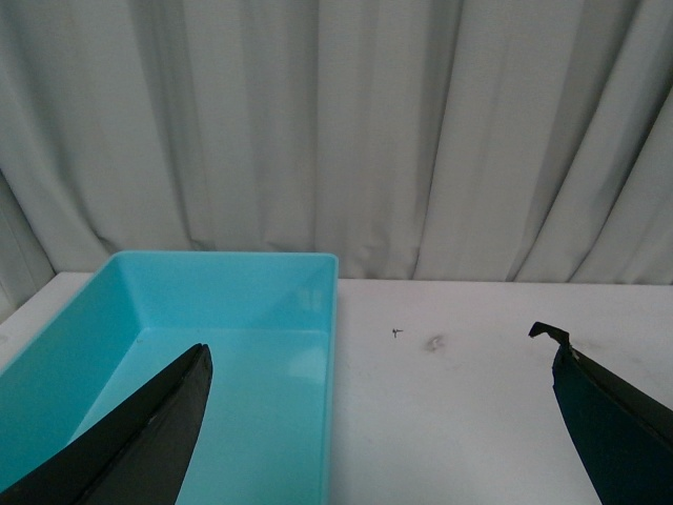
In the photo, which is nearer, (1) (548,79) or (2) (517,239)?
(1) (548,79)

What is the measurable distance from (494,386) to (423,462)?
122 mm

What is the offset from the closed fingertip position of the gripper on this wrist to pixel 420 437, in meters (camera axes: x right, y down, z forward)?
(0.067, 0.140, 0.275)

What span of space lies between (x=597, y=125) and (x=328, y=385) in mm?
400

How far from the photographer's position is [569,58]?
41.0 centimetres

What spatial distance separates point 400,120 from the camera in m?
0.452

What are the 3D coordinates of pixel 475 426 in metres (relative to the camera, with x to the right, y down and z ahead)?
(0.129, 0.156, 0.387)

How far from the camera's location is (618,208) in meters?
0.510

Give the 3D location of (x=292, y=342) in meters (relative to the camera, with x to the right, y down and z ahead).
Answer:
(-0.049, 0.095, 0.476)

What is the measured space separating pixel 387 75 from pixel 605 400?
40.6 cm

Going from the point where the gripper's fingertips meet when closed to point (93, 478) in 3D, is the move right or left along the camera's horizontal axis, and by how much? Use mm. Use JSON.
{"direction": "left", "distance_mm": 45}

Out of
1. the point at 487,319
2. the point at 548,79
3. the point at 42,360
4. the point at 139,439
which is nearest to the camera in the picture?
the point at 139,439

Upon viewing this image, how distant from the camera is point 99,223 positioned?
54.0 cm

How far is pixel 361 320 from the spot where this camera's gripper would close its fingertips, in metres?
0.419

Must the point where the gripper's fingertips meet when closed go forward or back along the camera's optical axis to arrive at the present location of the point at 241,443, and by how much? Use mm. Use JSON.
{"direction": "forward", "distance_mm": 261}

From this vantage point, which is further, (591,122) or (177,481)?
(591,122)

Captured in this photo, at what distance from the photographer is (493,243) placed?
544mm

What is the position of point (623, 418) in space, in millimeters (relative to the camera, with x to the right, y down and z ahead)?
(54, 30, 78)

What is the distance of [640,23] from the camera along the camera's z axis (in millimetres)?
390

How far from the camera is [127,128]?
1.495 feet

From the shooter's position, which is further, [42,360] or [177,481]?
[42,360]

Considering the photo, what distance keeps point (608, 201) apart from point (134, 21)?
56.5 cm

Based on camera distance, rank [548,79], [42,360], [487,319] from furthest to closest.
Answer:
[487,319]
[548,79]
[42,360]

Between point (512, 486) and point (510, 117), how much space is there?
1.155ft

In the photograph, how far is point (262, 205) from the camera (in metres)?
0.516

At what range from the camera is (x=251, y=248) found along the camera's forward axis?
1.815 feet

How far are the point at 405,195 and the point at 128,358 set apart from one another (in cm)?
36.3
